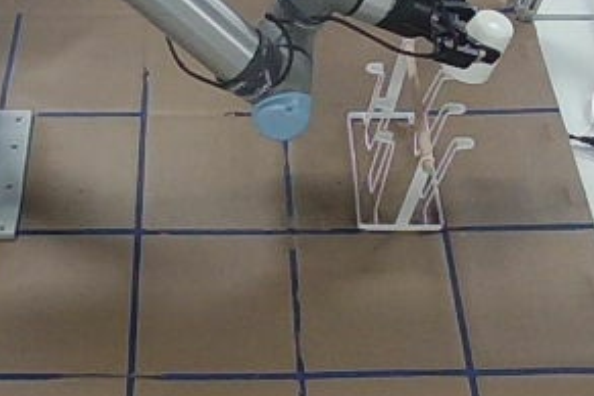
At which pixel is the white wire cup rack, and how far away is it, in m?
(397, 188), 1.207 m
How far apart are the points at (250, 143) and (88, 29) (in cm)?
39.8
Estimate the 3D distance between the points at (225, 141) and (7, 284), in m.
0.43
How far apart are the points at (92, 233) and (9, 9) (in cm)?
54.4
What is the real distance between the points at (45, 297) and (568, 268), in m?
0.79
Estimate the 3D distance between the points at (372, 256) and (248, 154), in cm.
27.3
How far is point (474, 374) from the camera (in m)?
1.06
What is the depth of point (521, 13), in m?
1.39
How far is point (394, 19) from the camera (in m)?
1.00
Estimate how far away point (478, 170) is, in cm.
122.8
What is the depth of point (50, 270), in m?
1.15
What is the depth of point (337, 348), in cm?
108.2
